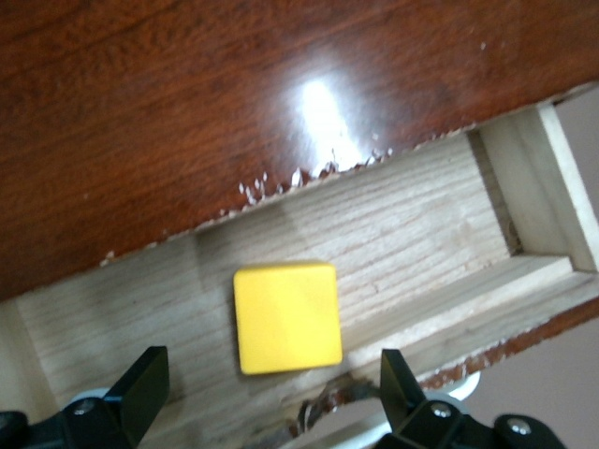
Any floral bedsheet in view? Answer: no
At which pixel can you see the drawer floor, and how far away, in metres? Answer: [412, 234], 0.232 m
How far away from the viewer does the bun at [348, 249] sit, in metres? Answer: no bun in view
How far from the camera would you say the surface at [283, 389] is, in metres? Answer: about 0.183 m
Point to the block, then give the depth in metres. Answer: [285, 316], 0.176 m
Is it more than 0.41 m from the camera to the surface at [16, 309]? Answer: no
